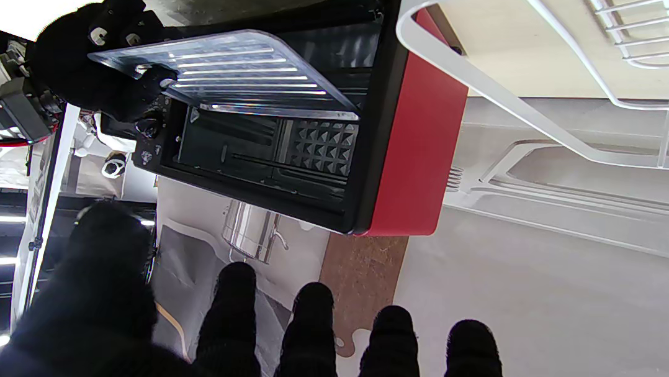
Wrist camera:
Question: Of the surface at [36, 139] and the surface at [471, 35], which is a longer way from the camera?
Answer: the surface at [471, 35]

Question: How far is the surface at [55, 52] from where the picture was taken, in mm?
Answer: 274 mm

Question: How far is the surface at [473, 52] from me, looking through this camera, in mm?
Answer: 349 mm

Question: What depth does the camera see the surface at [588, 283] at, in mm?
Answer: 419 mm

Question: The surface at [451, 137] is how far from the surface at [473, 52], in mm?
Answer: 91 mm

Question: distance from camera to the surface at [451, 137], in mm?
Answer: 339 mm

